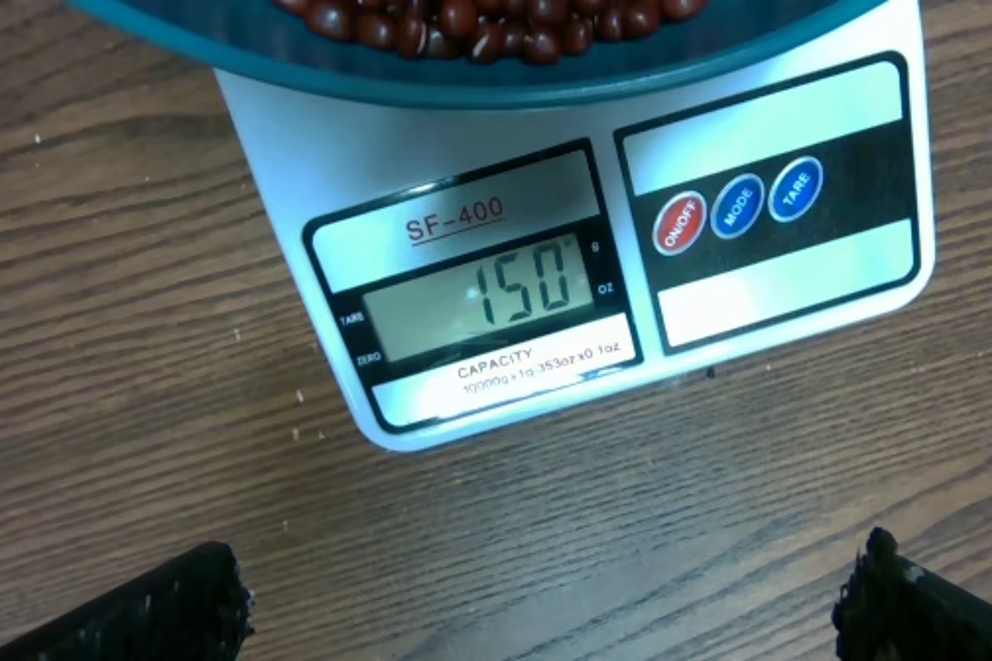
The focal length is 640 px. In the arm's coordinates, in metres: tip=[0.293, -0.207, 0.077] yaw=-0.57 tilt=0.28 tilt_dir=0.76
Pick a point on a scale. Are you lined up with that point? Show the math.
Scale: at (772, 296)
Where the gripper would land: (534, 419)
Gap right in the image ≈ 0.059 m
Gap up in the image ≈ 0.036 m
Image right, in the arm's axes = (cos(yaw), sin(yaw)) = (cos(-0.57), sin(-0.57)) = (0.842, -0.540)
Image up, in the arm's axes = (-sin(yaw), cos(yaw)) = (0.540, 0.842)
Move = gap right × image right + gap up × image up = 0.059 × (0.842, -0.540) + 0.036 × (0.540, 0.842) = (0.069, -0.002) m
Target = tip + move = (0.293, -0.207) + (0.069, -0.002) = (0.362, -0.209) m
Distance to move = √(0.069² + (-0.002)²) = 0.069 m
Lined up (within 0.02 m)? 0.069 ≥ 0.02, so no
